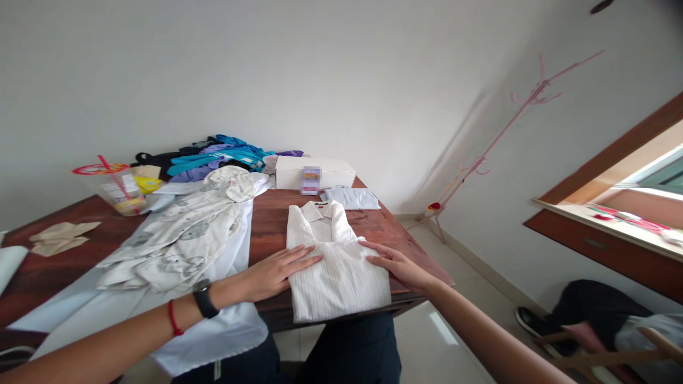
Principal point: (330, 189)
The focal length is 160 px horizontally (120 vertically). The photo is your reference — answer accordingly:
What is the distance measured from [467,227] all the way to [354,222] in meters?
1.301

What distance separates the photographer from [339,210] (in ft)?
1.787

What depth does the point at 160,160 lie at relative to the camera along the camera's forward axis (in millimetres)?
686

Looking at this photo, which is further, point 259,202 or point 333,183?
point 333,183

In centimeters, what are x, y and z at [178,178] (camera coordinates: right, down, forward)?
(-60.7, -6.0, 65.7)

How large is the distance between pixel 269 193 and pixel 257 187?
0.055 meters

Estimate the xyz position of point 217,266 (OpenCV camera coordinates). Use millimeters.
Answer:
(-236, 213, 344)

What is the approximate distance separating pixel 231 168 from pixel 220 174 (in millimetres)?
52

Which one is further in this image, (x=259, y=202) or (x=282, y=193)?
(x=282, y=193)

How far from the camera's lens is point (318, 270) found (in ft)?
1.094

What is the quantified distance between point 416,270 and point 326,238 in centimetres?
22.9

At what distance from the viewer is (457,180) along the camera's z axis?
1259 millimetres

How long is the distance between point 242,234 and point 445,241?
1.787m

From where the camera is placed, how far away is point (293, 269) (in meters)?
0.332

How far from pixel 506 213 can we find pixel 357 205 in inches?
49.15

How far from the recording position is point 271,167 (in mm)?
781

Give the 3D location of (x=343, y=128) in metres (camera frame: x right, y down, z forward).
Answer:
(0.088, -0.569, 1.153)

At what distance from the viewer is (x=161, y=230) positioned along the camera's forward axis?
38.7 cm

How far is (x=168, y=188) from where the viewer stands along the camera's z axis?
592 mm

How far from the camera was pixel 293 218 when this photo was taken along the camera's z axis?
0.505m

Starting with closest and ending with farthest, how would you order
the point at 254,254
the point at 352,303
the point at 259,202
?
the point at 352,303, the point at 254,254, the point at 259,202

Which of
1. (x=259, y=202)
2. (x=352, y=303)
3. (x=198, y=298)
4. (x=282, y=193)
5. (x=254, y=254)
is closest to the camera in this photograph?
(x=198, y=298)

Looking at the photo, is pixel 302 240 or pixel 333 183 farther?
pixel 333 183
